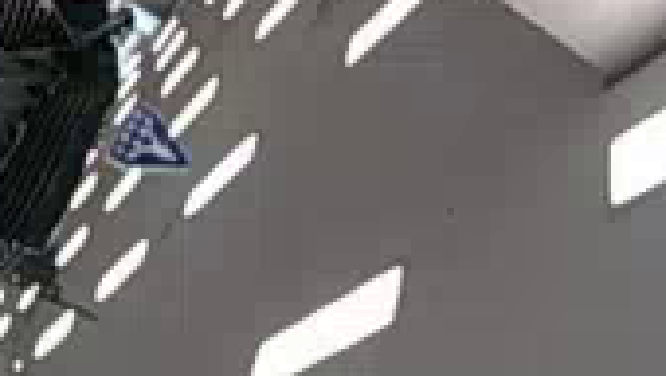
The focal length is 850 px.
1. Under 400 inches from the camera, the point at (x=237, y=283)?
Yes.
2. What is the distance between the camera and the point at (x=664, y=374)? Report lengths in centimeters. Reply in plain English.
Measured from the camera, the point at (x=664, y=374) is 216.3 centimeters away.
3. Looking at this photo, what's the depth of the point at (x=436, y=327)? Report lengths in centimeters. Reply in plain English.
From the viewpoint of this photo, the point at (x=436, y=327) is 317.3 centimeters away.
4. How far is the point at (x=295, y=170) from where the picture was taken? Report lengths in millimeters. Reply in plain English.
Measured from the camera, the point at (x=295, y=170) is 5424 millimeters away.
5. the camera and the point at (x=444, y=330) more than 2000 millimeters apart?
Yes.
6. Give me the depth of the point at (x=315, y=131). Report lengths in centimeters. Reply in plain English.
The point at (x=315, y=131) has a depth from the camera of 556.2 centimeters.
